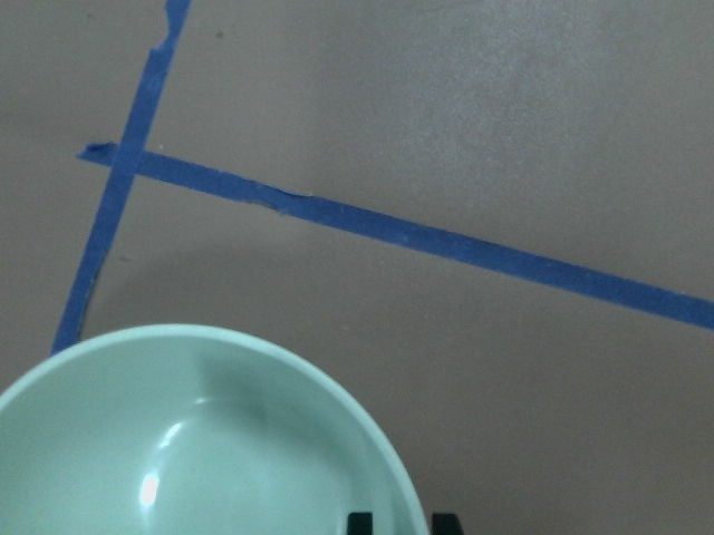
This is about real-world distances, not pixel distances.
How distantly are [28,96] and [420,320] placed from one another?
6.96 inches

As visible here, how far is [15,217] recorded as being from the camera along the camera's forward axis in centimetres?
19.9

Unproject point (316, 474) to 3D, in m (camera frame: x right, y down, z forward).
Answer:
(-0.015, 0.073, 0.180)

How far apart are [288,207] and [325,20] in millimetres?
75

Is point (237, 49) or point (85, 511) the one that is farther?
point (237, 49)

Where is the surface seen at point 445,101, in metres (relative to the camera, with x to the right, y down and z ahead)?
(0.033, -0.062, 0.195)

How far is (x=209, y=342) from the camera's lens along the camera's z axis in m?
0.167

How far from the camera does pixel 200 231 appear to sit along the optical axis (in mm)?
196

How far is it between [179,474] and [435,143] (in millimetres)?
152

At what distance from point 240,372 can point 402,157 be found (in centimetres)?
9.7

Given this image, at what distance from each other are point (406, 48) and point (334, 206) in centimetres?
6.7

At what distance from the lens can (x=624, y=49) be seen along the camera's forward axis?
0.194m

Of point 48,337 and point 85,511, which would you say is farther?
point 48,337

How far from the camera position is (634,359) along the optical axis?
18.4 centimetres

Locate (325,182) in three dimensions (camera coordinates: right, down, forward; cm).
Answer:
(-1.3, -3.2, 19.5)

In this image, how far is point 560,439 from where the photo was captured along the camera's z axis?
0.601 feet

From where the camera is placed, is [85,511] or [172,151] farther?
[172,151]

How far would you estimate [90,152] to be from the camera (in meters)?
0.200

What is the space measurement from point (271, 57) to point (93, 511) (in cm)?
17.5

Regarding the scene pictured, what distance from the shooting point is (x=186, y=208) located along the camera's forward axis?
19.7 cm

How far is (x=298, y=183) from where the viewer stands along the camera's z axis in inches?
7.69
